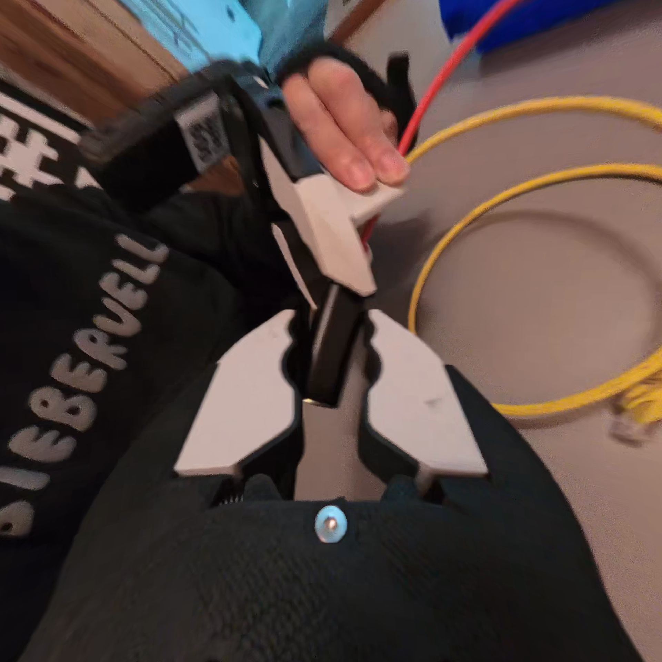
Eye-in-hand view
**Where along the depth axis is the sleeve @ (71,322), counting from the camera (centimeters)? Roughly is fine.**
approx. 29 centimeters

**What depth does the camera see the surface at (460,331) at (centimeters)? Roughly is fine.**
approx. 22 centimeters

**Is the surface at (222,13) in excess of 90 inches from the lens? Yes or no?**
yes

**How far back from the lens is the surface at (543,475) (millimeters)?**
approx. 62 millimeters

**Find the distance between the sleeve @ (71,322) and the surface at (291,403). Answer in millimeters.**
approx. 330 millimeters

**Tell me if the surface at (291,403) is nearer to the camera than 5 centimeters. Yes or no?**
no

